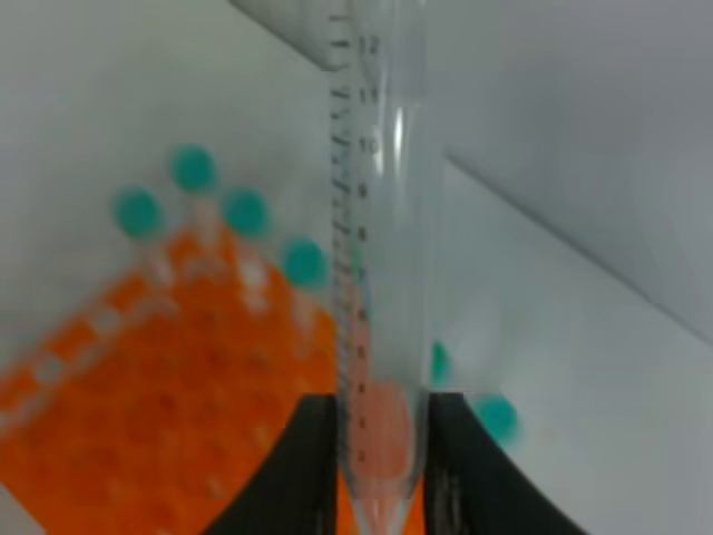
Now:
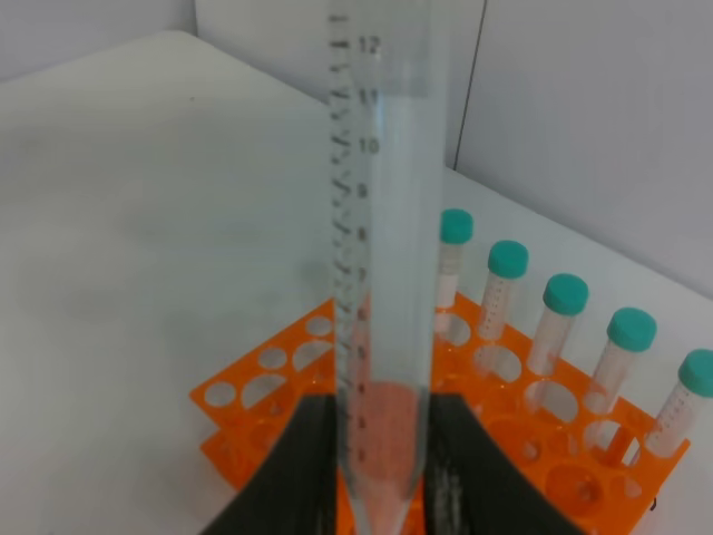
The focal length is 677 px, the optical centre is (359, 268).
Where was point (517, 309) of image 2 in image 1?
[320, 204]
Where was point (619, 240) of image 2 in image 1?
[443, 110]
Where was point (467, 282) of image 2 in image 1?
[267, 172]
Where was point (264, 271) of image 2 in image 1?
[22, 168]
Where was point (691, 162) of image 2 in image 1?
[510, 36]
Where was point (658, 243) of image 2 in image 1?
[480, 119]
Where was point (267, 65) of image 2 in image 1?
out of view
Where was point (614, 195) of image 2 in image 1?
[435, 62]
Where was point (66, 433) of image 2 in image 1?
out of view
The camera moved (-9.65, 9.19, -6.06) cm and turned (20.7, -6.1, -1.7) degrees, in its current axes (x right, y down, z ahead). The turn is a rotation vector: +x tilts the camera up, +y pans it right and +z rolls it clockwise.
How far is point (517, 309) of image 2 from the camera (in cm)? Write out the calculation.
Same point in image 1: (320, 204)
Lens distortion: small
With the camera's turn undone = (320, 204) rotated by (-20.7, 6.1, 1.7) degrees = (391, 453)
Shift in y = 453 - 309 = 144 px
Pixels from centre = 453 - 268 = 185 px
Depth = (focal length × move down - pixels from centre × move ahead) / shift = (677 × 9.19 - 185 × (-6.06)) / 144 = (6221.63 - (-1121.1)) / 144 = 7342.73 / 144 = 51.0 cm
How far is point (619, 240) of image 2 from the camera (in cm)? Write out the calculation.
Same point in image 1: (443, 110)
Lens distortion: small
With the camera's turn undone = (443, 110) rotated by (-20.7, 6.1, 1.7) degrees = (517, 361)
Shift in y = 361 - 240 = 121 px
Pixels from centre = 361 - 268 = 93 px
Depth = (focal length × move down - pixels from centre × move ahead) / shift = (677 × 9.19 - 93 × (-6.06)) / 121 = (6221.63 - (-563.58)) / 121 = 6785.21 / 121 = 56.1 cm
